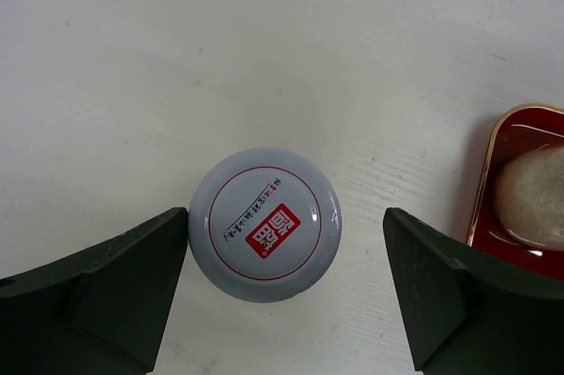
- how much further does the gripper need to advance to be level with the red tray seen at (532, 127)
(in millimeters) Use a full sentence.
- The along-axis distance from the fingertips to the red tray seen at (532, 127) works out to 96 millimeters.
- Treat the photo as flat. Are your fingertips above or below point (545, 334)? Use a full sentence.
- In the photo, the fingertips are above point (545, 334).
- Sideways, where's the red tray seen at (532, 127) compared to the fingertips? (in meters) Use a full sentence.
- The lateral offset of the red tray seen at (532, 127) from the gripper fingertips is 0.160 meters right.
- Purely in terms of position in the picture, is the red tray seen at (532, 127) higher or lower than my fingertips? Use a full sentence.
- In the picture, the red tray seen at (532, 127) appears higher than the fingertips.
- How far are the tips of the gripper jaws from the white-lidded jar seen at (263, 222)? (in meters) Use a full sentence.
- The white-lidded jar seen at (263, 222) is located 0.009 meters from the end effector's fingertips.
